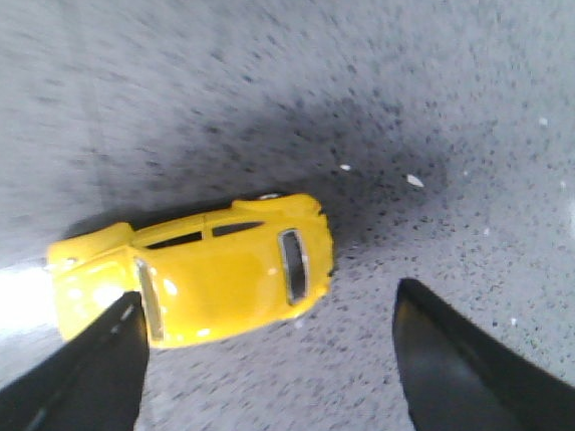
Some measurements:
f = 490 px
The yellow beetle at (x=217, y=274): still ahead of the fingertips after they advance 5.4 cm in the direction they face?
No.

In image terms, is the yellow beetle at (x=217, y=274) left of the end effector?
Yes.

